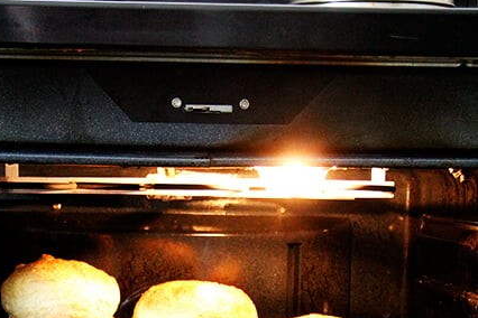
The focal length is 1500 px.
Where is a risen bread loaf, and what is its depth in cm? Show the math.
Pixel: (195, 309)
Edges: (135, 307), (256, 311)
Size in the image = √((256 − 135)² + (311 − 307)²) = 121 px
Physical size ≈ 12.6 cm
Distance = focal length × physical size ÷ size in the image = 1500 × 12.6 ÷ 121 = 156.2 cm
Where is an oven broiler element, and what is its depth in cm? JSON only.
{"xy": [213, 181], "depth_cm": 160.6}
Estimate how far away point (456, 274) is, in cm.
161.5
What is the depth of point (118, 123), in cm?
134.9
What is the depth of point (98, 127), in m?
1.349
